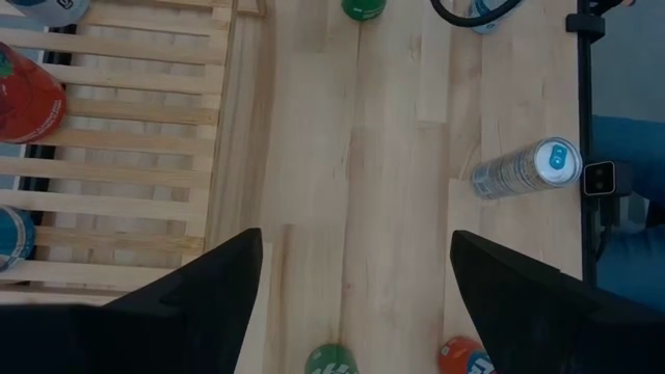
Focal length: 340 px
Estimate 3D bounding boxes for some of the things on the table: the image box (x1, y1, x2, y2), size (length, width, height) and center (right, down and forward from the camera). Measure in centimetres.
1. silver drink can: [472, 137, 583, 199], [5.6, 4.9, 13.5], [21.9, -1.6, 40.1] cm

